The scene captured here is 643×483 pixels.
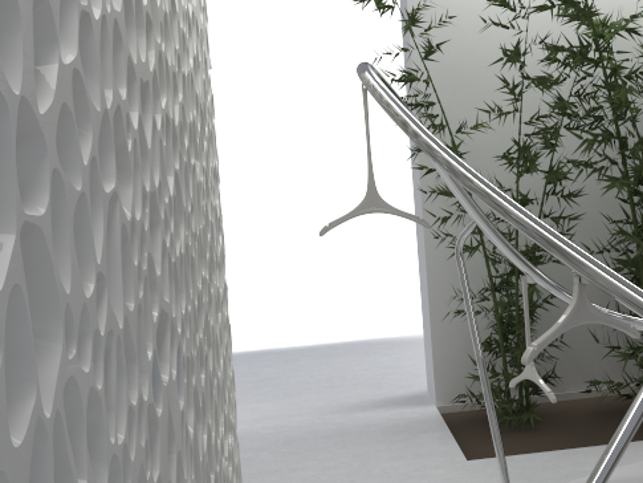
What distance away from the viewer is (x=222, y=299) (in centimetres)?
536

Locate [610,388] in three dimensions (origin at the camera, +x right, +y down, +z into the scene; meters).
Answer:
(1.79, 0.91, 7.22)

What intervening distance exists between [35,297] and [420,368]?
24.5 feet

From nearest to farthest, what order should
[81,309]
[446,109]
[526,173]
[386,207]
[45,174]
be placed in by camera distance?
[45,174] < [81,309] < [386,207] < [526,173] < [446,109]

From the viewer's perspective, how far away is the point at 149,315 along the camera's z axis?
8.71 feet

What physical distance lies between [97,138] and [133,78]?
2.10 ft

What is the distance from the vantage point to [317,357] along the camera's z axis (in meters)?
9.74

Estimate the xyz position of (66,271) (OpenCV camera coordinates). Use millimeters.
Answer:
(-357, 40, 1728)

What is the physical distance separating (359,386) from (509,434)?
1.70 meters

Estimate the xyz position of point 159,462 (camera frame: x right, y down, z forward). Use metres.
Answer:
(-0.34, 0.47, 2.64)

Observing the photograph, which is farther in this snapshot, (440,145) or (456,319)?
(456,319)

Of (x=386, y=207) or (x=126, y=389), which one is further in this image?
(x=386, y=207)

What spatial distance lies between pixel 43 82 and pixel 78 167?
0.66 feet

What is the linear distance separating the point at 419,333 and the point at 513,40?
3.60 meters

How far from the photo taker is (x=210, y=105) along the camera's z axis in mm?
5461

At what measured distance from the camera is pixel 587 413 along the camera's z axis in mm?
7341

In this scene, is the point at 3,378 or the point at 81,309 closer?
the point at 3,378

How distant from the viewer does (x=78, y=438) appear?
5.81 feet

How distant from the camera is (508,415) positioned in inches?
279

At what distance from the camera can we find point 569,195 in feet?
22.6

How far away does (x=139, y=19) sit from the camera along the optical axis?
289cm

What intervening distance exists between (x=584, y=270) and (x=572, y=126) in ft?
15.5

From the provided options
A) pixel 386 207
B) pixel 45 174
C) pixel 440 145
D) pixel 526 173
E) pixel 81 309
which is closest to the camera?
pixel 45 174
